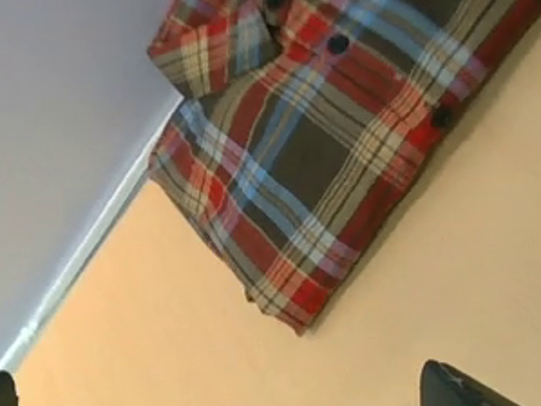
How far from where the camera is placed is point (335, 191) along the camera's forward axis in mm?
408

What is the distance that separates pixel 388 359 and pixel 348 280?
5.6 cm

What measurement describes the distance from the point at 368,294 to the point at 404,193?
0.202ft

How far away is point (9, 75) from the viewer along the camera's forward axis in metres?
0.52

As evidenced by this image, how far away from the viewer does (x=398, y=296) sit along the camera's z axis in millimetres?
403

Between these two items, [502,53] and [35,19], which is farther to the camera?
[35,19]

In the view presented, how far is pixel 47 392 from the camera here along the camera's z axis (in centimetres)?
61.8

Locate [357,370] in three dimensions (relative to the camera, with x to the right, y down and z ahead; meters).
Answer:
(0.050, 0.097, 0.409)

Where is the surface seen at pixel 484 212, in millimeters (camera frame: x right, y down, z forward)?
(112, 6, 382)

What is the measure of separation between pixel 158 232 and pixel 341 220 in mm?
202

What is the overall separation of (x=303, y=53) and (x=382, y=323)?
0.16 m

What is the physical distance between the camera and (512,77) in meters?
0.39

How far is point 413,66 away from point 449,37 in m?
0.02

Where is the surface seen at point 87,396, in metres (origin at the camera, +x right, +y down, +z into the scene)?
(-0.152, 0.160, 0.577)

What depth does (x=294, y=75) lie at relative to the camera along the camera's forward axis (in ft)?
1.43

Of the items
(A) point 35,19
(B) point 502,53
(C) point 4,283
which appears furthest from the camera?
(C) point 4,283

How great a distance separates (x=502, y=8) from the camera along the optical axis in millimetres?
376

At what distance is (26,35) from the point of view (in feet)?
1.65

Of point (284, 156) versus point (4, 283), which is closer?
point (284, 156)

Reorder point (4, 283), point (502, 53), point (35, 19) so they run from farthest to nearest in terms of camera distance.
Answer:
point (4, 283) > point (35, 19) > point (502, 53)

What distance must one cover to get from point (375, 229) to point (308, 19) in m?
0.13

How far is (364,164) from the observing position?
0.40 meters

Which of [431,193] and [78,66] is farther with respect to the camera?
[78,66]
